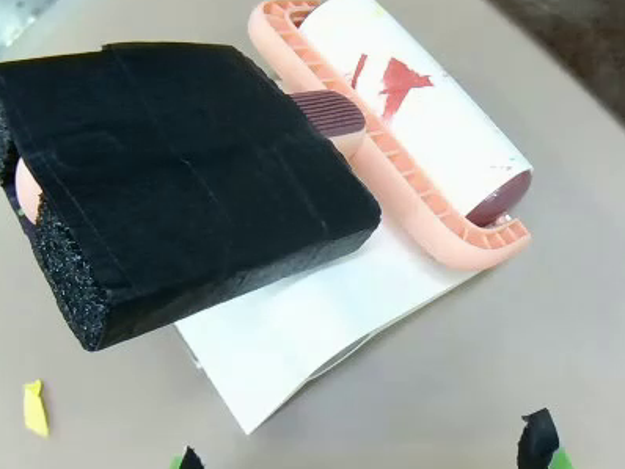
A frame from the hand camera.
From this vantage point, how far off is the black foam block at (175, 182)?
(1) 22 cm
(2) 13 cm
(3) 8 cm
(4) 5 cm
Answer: (2) 13 cm
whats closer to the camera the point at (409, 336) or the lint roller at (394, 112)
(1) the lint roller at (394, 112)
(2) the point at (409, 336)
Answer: (1) the lint roller at (394, 112)
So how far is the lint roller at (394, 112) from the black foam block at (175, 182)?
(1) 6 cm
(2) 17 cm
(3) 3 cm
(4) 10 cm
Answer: (4) 10 cm
